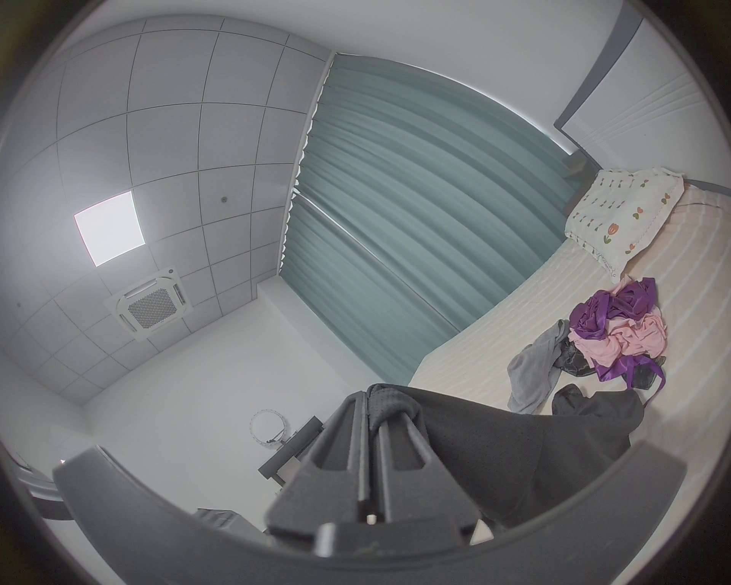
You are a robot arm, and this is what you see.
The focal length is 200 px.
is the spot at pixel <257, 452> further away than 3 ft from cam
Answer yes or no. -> yes
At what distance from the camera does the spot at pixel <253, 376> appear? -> around 8.5 ft
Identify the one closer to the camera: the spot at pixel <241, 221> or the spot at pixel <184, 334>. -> the spot at pixel <241, 221>
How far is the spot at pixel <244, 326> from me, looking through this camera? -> around 9.8 ft
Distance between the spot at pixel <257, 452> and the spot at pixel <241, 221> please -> around 9.8 ft
